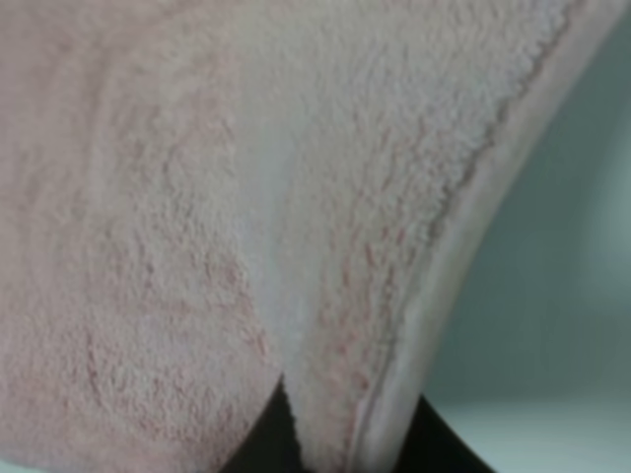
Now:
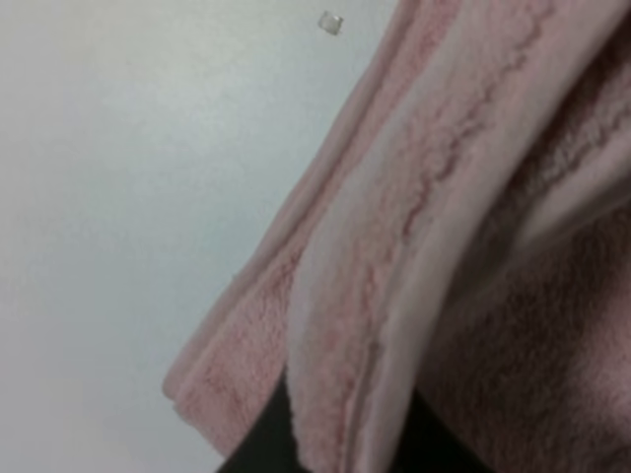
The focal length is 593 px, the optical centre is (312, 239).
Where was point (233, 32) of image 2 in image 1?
out of view
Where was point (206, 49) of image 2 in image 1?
out of view
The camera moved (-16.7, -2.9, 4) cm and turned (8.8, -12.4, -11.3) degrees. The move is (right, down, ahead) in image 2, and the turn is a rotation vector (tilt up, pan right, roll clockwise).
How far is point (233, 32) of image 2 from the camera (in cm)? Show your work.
Same point in image 1: out of view, so can't triangulate
Depth by eye ≈ 19.2 cm
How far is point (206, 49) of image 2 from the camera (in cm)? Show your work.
Same point in image 1: out of view, so can't triangulate
Depth by eye ≈ 19.5 cm
